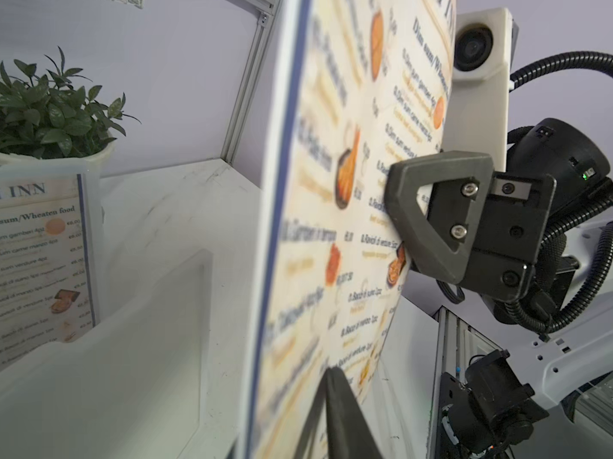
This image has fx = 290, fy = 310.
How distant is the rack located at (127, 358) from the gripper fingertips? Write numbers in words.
one hundred forty-four millimetres
